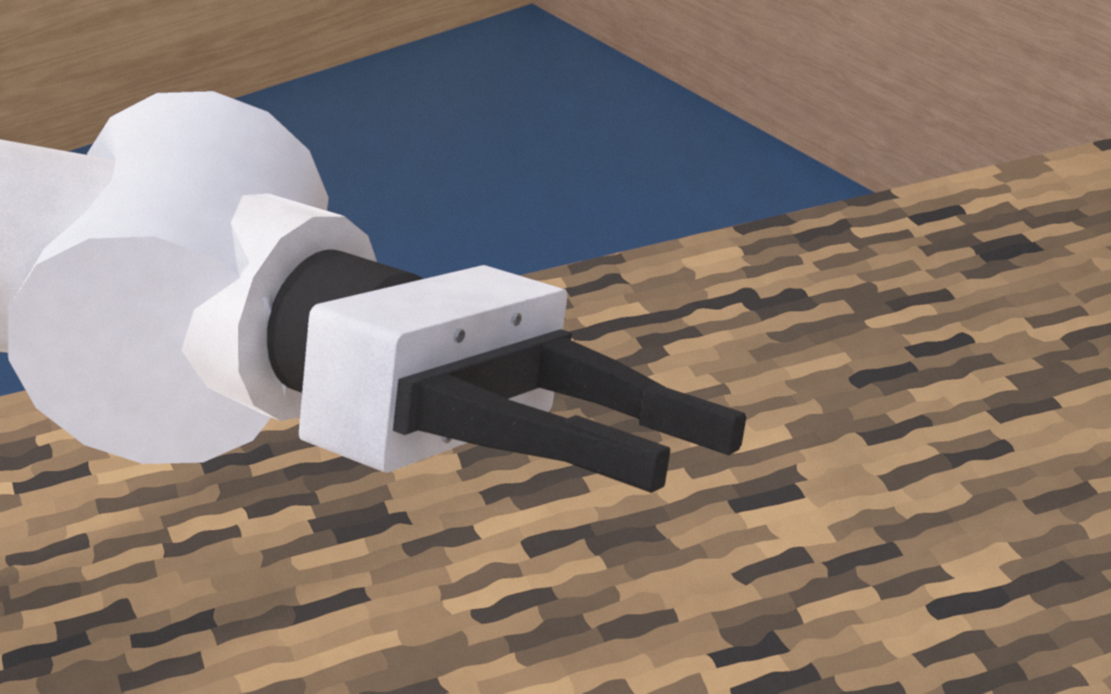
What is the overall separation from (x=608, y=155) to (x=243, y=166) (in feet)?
7.987

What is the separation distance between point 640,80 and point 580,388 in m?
2.760

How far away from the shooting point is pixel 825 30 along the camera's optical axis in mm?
2868

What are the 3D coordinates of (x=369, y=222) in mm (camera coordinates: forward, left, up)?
(2889, 321, 215)

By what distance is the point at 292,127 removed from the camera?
318.7 cm

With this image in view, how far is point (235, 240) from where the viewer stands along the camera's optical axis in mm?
607

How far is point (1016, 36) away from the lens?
2.514 m

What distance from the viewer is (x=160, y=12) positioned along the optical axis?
122.91 inches

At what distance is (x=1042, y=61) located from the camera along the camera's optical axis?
8.168 feet

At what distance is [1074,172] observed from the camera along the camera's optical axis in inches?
45.83

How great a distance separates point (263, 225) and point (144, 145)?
71 millimetres

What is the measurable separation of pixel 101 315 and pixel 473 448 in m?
0.355

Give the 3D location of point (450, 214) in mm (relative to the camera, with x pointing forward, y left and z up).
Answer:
(2901, 181, 229)

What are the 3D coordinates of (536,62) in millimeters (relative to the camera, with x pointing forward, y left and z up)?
(3382, 38, 574)

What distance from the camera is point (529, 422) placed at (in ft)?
1.754

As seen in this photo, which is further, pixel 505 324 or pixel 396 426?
pixel 505 324

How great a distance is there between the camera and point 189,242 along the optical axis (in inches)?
23.35

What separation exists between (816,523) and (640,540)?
0.093 meters

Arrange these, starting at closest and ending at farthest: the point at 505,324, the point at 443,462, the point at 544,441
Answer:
the point at 544,441, the point at 505,324, the point at 443,462

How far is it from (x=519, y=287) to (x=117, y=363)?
151mm

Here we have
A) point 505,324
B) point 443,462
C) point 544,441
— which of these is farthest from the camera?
point 443,462

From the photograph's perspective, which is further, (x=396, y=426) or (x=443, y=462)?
(x=443, y=462)
